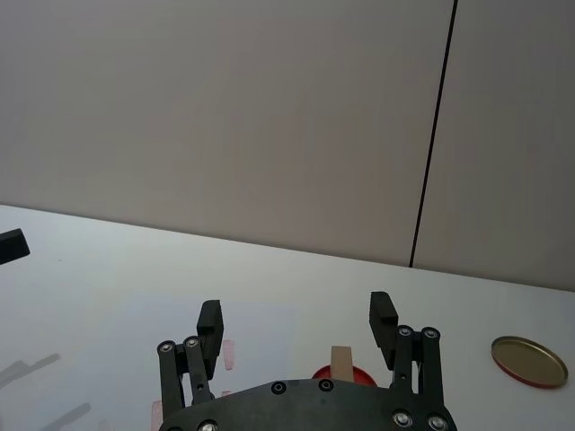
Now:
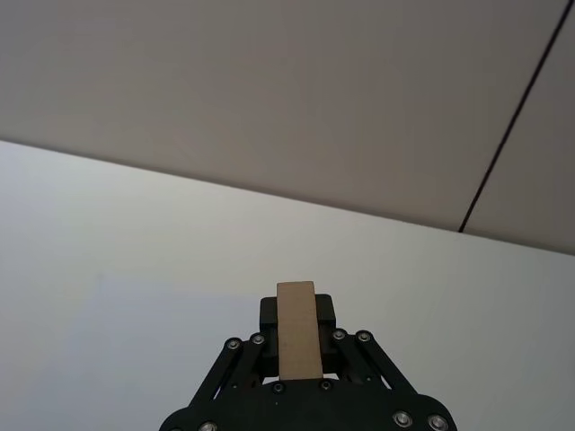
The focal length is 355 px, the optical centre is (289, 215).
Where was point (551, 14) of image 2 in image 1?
[429, 112]
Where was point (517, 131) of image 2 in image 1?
[430, 187]
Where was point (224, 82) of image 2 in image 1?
[223, 163]
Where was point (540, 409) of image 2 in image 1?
[461, 387]
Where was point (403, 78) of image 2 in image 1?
[345, 155]
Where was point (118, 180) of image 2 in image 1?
[141, 235]
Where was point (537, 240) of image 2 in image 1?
[467, 272]
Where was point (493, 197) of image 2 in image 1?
[425, 238]
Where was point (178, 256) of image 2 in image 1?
[182, 283]
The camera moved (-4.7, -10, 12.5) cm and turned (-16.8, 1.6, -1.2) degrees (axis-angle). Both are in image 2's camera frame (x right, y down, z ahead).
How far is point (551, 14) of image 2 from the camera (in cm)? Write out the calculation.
In image 1: (429, 112)
Lens distortion: small
With the camera's turn undone = (429, 112) rotated by (16.8, -1.6, 1.2) degrees = (440, -10)
Parallax in x = 440 − 551 = -111 px
Pixels from centre = 440 − 289 = 151 px
Depth = (focal length × move right − pixels from centre × move ahead) ÷ parallax = (355 × (-4.7) − 151 × 12.5) ÷ (-111) = (-1668.5 − 1887.5) ÷ (-111) = -3556 ÷ (-111) = 32.0 cm
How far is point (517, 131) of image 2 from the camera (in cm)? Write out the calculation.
In image 1: (430, 187)
Lens distortion: small
With the camera's turn undone = (430, 187) rotated by (16.8, -1.6, 1.2) degrees = (429, 81)
Parallax in x = 429 − 517 = -88 px
Pixels from centre = 429 − 289 = 140 px
Depth = (focal length × move right − pixels from centre × move ahead) ÷ parallax = (355 × (-4.7) − 140 × 12.5) ÷ (-88) = (-1668.5 − 1750) ÷ (-88) = -3418.5 ÷ (-88) = 38.8 cm
